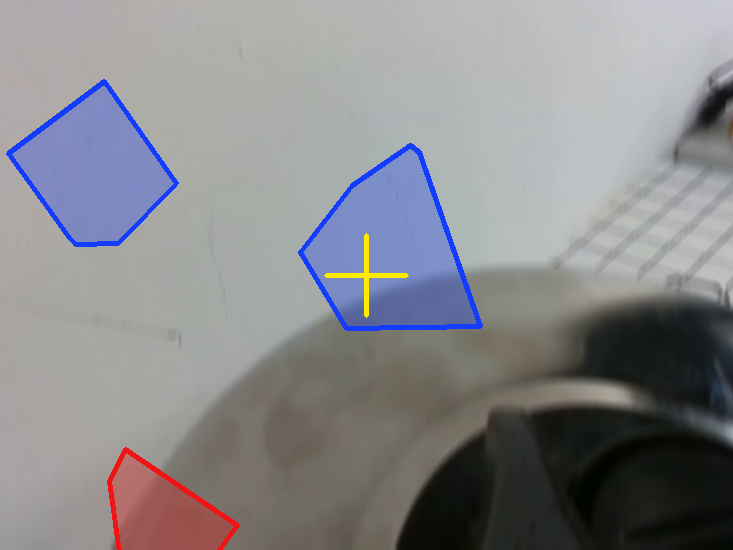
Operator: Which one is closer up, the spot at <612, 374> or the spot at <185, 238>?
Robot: the spot at <612, 374>
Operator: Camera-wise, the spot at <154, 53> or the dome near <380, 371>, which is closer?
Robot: the dome near <380, 371>
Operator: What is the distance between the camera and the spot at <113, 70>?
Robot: 13.4 inches
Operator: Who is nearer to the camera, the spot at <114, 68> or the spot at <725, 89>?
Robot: the spot at <114, 68>
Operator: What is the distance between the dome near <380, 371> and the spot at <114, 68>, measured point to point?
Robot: 9.1 inches
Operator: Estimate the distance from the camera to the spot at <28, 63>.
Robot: 12.2 inches
